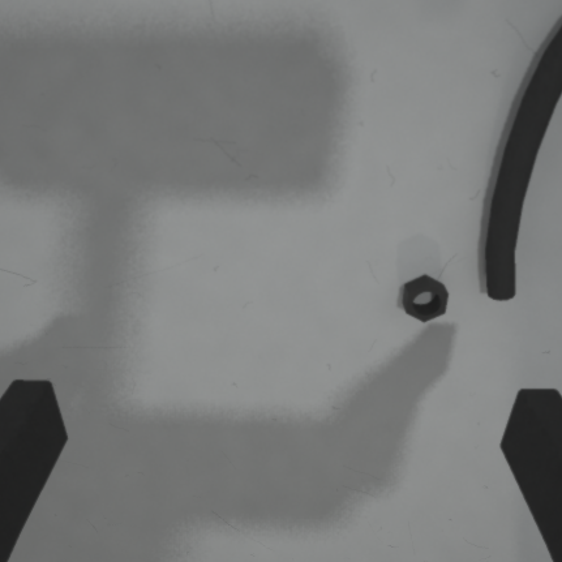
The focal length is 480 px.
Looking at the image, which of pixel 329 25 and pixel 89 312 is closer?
pixel 329 25

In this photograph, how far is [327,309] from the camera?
0.409ft

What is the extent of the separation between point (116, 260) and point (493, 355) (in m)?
0.102

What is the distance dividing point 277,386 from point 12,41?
0.104 m

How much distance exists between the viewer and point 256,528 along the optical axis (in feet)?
0.563

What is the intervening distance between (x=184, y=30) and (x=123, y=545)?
0.572ft

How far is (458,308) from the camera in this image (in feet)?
0.404

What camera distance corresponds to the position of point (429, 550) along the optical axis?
174 mm

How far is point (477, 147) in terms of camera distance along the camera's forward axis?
0.337 ft

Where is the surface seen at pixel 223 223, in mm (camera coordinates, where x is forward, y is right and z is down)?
(114, -14, -14)

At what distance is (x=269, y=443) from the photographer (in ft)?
0.493

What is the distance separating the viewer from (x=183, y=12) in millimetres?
92

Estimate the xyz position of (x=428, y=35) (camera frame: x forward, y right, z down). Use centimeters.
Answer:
(9.2, 2.9, -4.8)

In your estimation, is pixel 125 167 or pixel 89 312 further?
pixel 89 312

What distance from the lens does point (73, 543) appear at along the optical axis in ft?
0.590

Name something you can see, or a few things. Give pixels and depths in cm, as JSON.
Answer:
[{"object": "nut", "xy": [429, 307], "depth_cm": 12.1}]

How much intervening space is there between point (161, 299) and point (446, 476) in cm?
10.6
